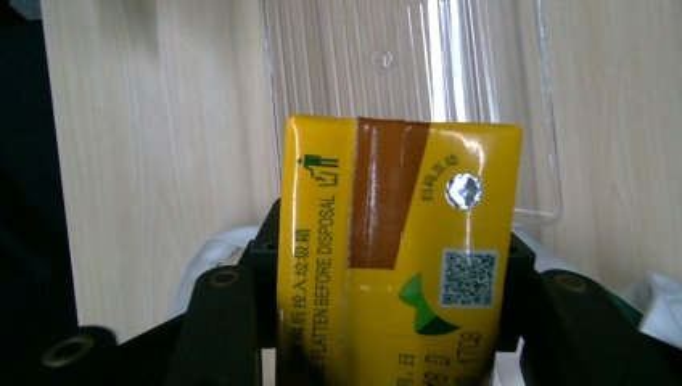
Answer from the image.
The distance between the lens and the tray near [410, 65] is 261 mm.
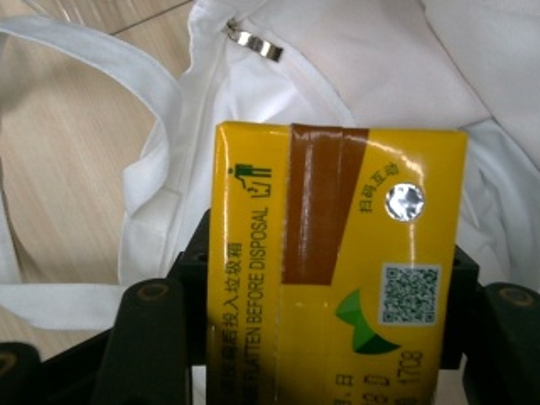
The distance between the lens and the yellow carton near [338, 253] is 69 mm.
